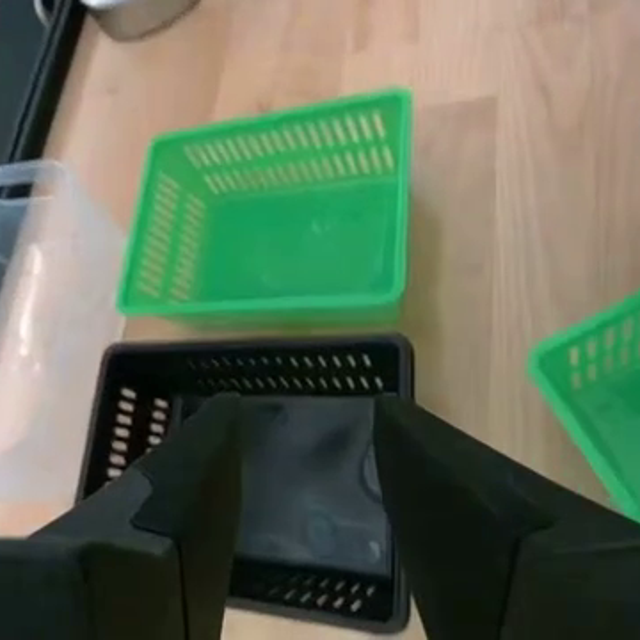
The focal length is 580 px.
Carrying the black basket located at [166, 374] to the green basket located at [267, 242] means a horizontal move to the right in the frame.
In this shot, the vertical image direction of the black basket located at [166, 374] with respect to the green basket located at [267, 242] is down.
